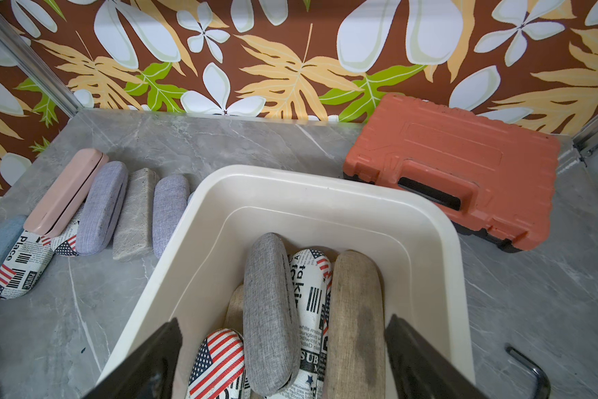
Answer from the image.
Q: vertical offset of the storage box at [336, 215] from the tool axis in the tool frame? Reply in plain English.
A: For the arm to point straight at the storage box at [336, 215], its up/down shift in the gripper's frame is 0.027m down.
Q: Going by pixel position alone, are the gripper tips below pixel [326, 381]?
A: No.
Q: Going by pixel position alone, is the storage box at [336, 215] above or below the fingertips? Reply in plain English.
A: In the frame, the storage box at [336, 215] is above the fingertips.
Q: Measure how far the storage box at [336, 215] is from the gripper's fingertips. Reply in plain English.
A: Measured from the fingertips, the storage box at [336, 215] is 0.157m away.
